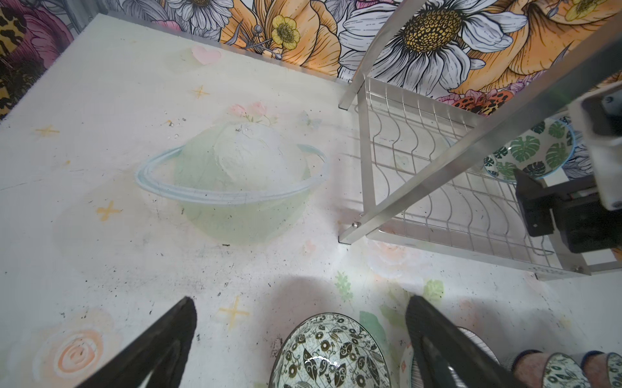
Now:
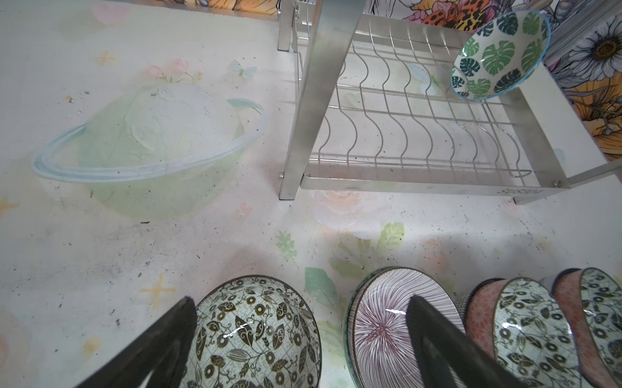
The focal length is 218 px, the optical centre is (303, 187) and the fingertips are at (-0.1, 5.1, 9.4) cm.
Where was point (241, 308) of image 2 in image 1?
[310, 342]
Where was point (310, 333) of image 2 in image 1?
[379, 376]
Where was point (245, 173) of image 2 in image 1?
[310, 213]
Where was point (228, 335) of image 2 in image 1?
[297, 366]
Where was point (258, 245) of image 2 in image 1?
[320, 282]
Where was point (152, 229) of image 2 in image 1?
[231, 252]
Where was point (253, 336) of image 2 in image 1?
[317, 371]
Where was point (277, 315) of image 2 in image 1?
[340, 354]
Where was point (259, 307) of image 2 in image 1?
[324, 343]
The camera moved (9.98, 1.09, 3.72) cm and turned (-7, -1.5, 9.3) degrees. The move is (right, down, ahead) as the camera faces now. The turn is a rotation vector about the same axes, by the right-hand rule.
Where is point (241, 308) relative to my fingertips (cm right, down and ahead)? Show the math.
In image 1: (310, 342)
Lens distortion: small
With the camera's turn undone = (310, 342) rotated by (7, 1.5, -9.3) degrees = (336, 302)
Disparity in x = 336 - 241 = 95 px
Pixels from centre = 336 - 303 = 33 px
Depth = (focal length · move right - pixels from centre · move ahead) / disparity = (218 · 9.98 - 33 · 3.72) / 95 = (2175.64 - 122.76) / 95 = 2052.88 / 95 = 21.6 cm
Right of the camera ≈ -6.1 cm
Down from the camera ≈ 11.2 cm
Offset = (right, down, depth) - fingertips = (-6.1, 11.2, 21.6) - (-0.1, 5.1, 9.4) = (-6.0, 6.1, 12.2) cm
Between the fingers? no
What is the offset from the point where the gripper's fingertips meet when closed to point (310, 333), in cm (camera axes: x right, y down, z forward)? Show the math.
In image 1: (379, 376)
Lens distortion: small
With the camera's turn undone = (379, 376) rotated by (7, 1.5, -9.3) degrees = (404, 322)
Disparity in x = 404 - 310 = 94 px
Pixels from centre = 404 - 303 = 101 px
Depth = (focal length · move right - pixels from centre · move ahead) / disparity = (218 · 9.98 - 101 · 3.72) / 94 = (2175.64 - 375.72) / 94 = 1799.92 / 94 = 19.1 cm
Right of the camera ≈ 0.6 cm
Down from the camera ≈ 12.0 cm
Offset = (right, down, depth) - fingertips = (0.6, 12.0, 19.1) - (-0.1, 5.1, 9.4) = (0.7, 6.9, 9.7) cm
Between the fingers? no
